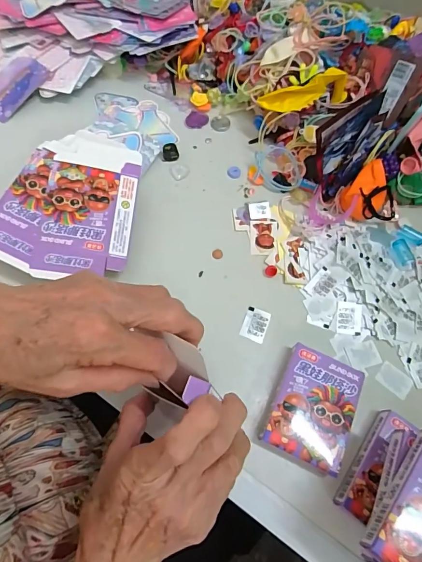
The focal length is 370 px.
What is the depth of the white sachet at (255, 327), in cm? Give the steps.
Endpoints: (261, 310), (250, 340)
Real size ≈ 3.2 cm
Size in the image = sqrt((261 - 250)^2 + (340 - 310)^2) = 32 px
Depth = focal length * real size / size in the image = 370 * 3.2 / 32 = 37.0 cm
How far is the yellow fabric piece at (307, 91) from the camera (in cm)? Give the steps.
Endpoints: (261, 108), (346, 73)
Real size ≈ 10.3 cm
Size in the image = sqrt((346 - 261)^2 + (108 - 73)^2) = 92 px
Depth = focal length * real size / size in the image = 370 * 10.3 / 92 = 41.4 cm
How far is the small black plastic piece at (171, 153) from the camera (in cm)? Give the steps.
Endpoints: (170, 142), (170, 162)
Real size ≈ 2.3 cm
Size in the image = 162 - 142 = 20 px
Depth = focal length * real size / size in the image = 370 * 2.3 / 20 = 42.5 cm
